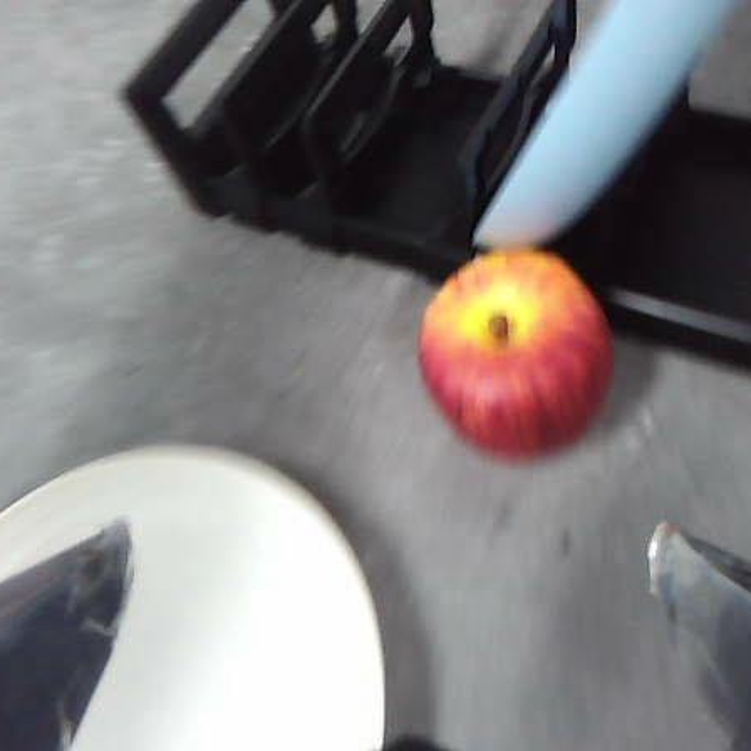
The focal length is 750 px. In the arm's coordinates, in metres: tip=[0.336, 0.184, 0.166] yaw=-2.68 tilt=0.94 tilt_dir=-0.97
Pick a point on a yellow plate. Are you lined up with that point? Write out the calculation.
Yellow plate: pixel (166, 622)
Spot straight below the gripper: (474, 705)
Gap right in the image ≈ -0.119 m
Gap up in the image ≈ 0.034 m
Image right, in the arm's axes = (cos(yaw), sin(yaw)) = (cos(-2.68), sin(-2.68)) = (-0.895, -0.445)
Image up, in the arm's axes = (-sin(yaw), cos(yaw)) = (0.445, -0.895)
Move = gap right × image right + gap up × image up = -0.119 × (-0.895, -0.445) + 0.034 × (0.445, -0.895) = (0.122, 0.023) m
Target = tip + move = (0.336, 0.184) + (0.122, 0.023) = (0.458, 0.207) m
Length of the move = √(0.122² + 0.023²) = 0.124 m
Lined up (within 0.02 m)? 0.124 ≥ 0.02, so no
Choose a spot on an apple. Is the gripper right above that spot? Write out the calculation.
Apple: pixel (515, 349)
Spot straight below the gripper: (474, 705)
Gap right in the image ≈ 0.024 m
Gap up in the image ≈ 0.098 m
Image right, in the arm's axes = (cos(yaw), sin(yaw)) = (cos(-2.68), sin(-2.68)) = (-0.895, -0.445)
Image up, in the arm's axes = (-sin(yaw), cos(yaw)) = (0.445, -0.895)
Move = gap right × image right + gap up × image up = 0.024 × (-0.895, -0.445) + 0.098 × (0.445, -0.895) = (0.022, -0.098) m
Target = tip + move = (0.336, 0.184) + (0.022, -0.098) = (0.358, 0.086) m
Length of the move = √(0.022² + (-0.098)²) = 0.100 m
Lined up (within 0.02 m)? 0.100 ≥ 0.02, so no
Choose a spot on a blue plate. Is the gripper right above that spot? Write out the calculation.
Blue plate: pixel (604, 101)
Spot straight below the gripper: (474, 705)
Gap right in the image ≈ 0.051 m
Gap up in the image ≈ 0.115 m
Image right, in the arm's axes = (cos(yaw), sin(yaw)) = (cos(-2.68), sin(-2.68)) = (-0.895, -0.445)
Image up, in the arm's axes = (-sin(yaw), cos(yaw)) = (0.445, -0.895)
Move = gap right × image right + gap up × image up = 0.051 × (-0.895, -0.445) + 0.115 × (0.445, -0.895) = (0.006, -0.126) m
Target = tip + move = (0.336, 0.184) + (0.006, -0.126) = (0.342, 0.058) m
Length of the move = √(0.006² + (-0.126)²) = 0.126 m
Lined up (within 0.02 m)? 0.126 ≥ 0.02, so no
